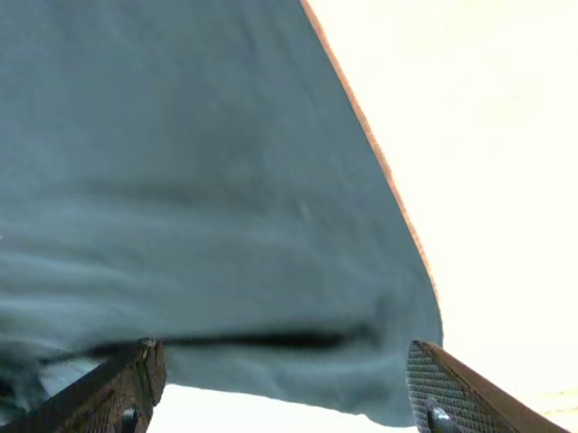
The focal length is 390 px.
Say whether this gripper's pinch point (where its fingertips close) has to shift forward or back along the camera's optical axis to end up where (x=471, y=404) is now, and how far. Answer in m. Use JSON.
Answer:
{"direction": "back", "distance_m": 0.029}

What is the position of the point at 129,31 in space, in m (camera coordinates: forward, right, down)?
(0.205, -0.085, -0.098)

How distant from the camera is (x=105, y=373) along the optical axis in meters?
0.071

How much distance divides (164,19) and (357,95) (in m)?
0.106

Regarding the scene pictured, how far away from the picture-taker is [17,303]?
334 millimetres

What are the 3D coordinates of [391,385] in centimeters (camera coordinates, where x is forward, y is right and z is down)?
(23.9, 6.3, 10.4)

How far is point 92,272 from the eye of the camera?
0.944 ft

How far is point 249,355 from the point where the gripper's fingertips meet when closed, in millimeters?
184

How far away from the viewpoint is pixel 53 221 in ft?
0.917

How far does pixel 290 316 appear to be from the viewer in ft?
0.795

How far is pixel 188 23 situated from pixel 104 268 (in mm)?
182

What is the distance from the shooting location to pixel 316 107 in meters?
0.190

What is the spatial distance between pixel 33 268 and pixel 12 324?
0.274 feet

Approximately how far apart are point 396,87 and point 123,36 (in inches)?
5.76

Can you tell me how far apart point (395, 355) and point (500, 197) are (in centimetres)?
10.9

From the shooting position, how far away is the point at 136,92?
0.218 metres

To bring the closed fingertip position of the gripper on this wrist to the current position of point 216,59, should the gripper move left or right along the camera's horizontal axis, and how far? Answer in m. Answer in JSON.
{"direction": "left", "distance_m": 0.036}

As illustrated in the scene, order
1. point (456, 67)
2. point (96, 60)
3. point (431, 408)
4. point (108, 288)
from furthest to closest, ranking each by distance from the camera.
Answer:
point (108, 288) > point (96, 60) > point (456, 67) > point (431, 408)

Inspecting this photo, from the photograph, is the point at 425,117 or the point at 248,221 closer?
the point at 425,117

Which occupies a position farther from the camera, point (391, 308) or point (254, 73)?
point (391, 308)

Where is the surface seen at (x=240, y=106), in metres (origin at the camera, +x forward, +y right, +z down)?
(0.202, -0.025, -0.057)

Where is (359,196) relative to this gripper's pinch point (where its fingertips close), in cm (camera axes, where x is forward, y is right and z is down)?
(10.5, 3.7, -4.5)

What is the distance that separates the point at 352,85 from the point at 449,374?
140 mm

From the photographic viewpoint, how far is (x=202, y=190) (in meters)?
0.228

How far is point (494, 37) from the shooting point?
0.157 m

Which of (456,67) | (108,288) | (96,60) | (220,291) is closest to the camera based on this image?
(456,67)

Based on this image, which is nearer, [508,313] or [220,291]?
[508,313]
